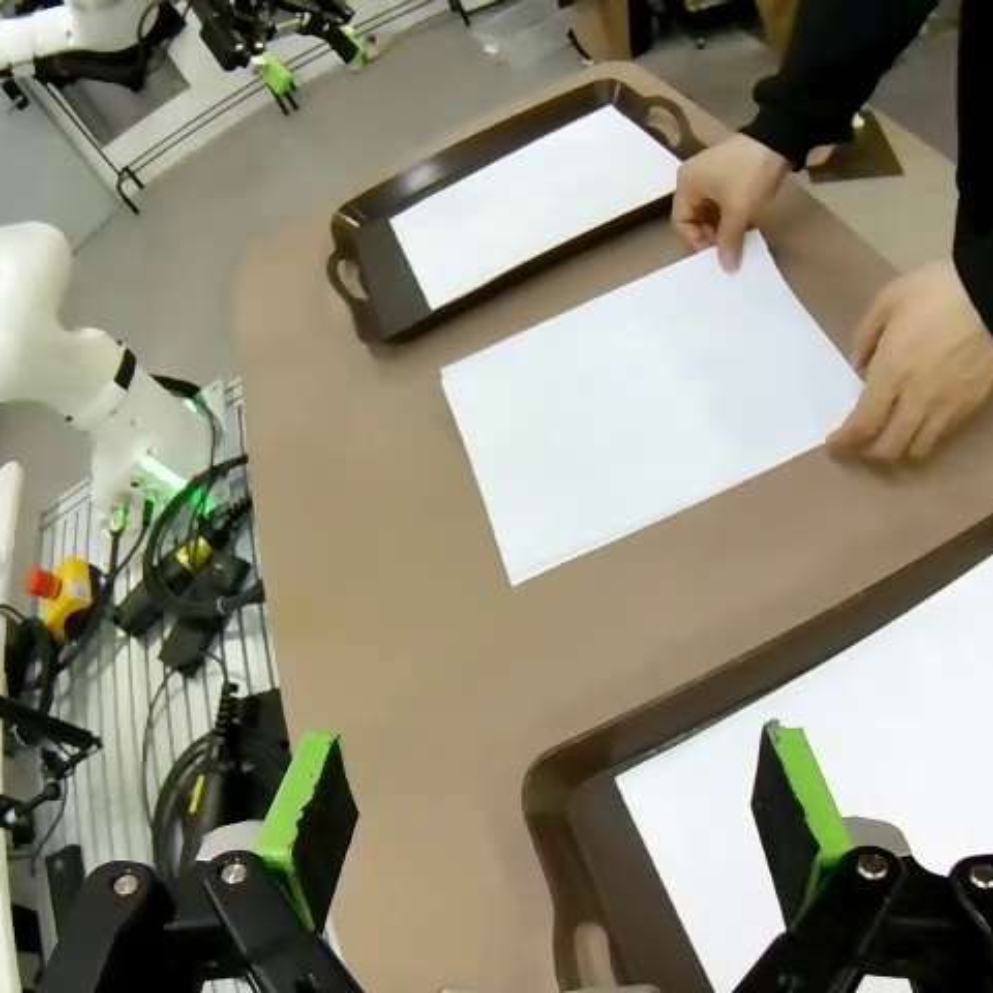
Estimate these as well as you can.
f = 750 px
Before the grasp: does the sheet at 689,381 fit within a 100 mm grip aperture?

Nope.

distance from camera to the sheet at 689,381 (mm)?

Approx. 559 mm.

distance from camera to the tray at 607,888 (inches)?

Approx. 15.5 in.

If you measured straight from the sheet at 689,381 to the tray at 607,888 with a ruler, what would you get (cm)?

Approx. 36.6 cm.

